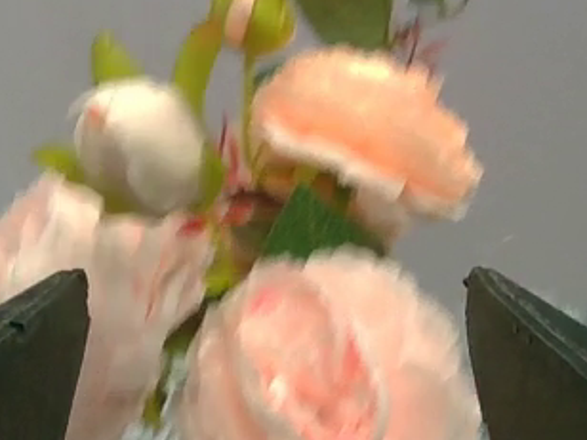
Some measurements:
Input: What is the distance between the camera and the point at 446,292? Round it.
Output: Approx. 69 centimetres
Input: Estimate depth: the point at 387,40. Round it.
Output: Approx. 29 centimetres
Input: Give me the depth of the point at 532,117. Round it.
Output: Approx. 59 centimetres
Input: I'd like the distance from the camera to the point at 284,244. Round it.
Output: Approx. 24 centimetres
Input: Which is further into the scene, the point at 183,181 or the point at 496,122?
Output: The point at 496,122
Input: the depth at the point at 391,225? Round it.
Output: Approx. 24 centimetres
